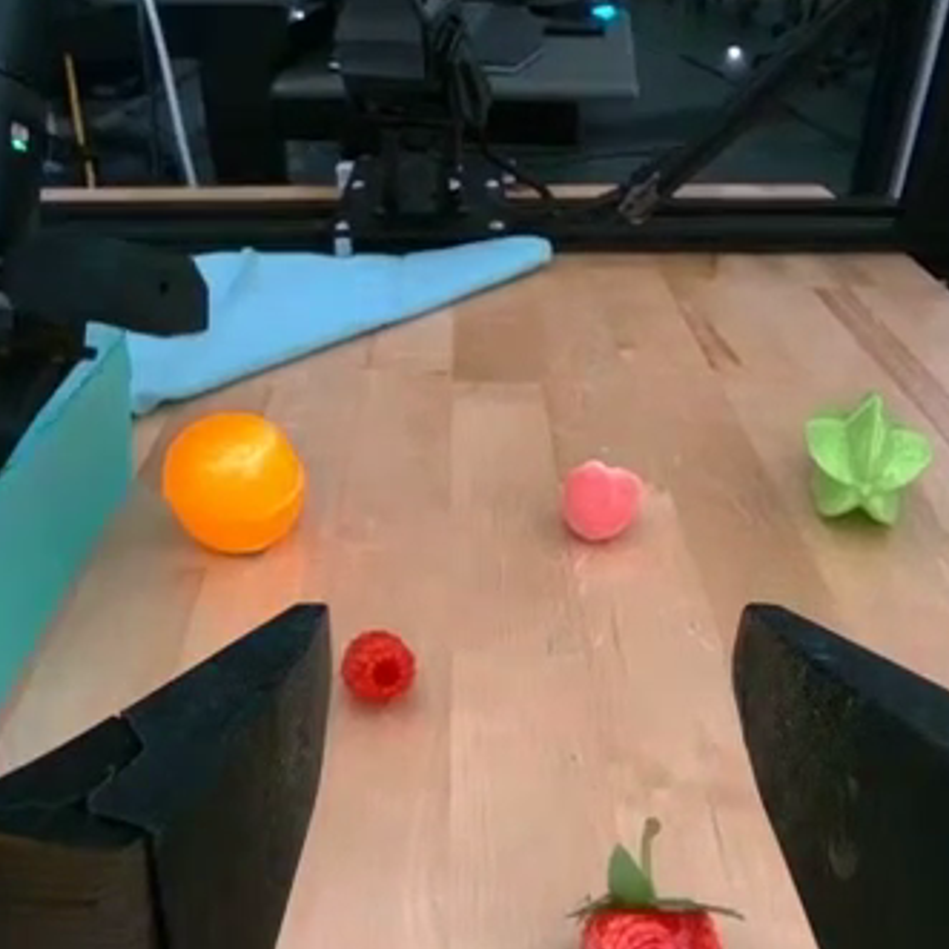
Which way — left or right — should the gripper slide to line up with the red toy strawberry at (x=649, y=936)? Right
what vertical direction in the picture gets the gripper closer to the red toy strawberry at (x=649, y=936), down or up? Down
